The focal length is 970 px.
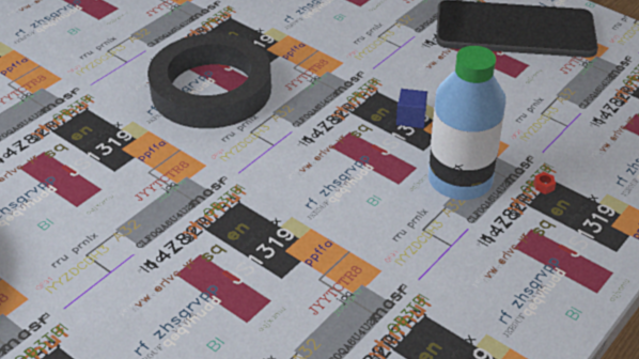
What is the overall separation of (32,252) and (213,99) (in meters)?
0.20

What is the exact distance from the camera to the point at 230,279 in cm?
74.2

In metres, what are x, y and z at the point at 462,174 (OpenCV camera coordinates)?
(0.115, -0.004, 0.782)

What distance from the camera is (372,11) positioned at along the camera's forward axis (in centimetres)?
100.0

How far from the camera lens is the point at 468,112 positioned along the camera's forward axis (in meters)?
0.74

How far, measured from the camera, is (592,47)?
940 millimetres

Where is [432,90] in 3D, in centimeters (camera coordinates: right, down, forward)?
(10.6, -8.4, 90.6)

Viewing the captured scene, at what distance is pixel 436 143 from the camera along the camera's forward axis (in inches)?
30.71

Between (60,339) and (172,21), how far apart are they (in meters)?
0.40

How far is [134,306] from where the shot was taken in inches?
28.53

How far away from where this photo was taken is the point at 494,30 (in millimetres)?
961

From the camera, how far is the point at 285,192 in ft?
2.65

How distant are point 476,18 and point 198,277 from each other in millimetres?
415

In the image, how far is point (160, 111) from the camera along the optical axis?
880 mm

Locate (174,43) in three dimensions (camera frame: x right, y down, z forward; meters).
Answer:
(-0.136, -0.128, 0.920)
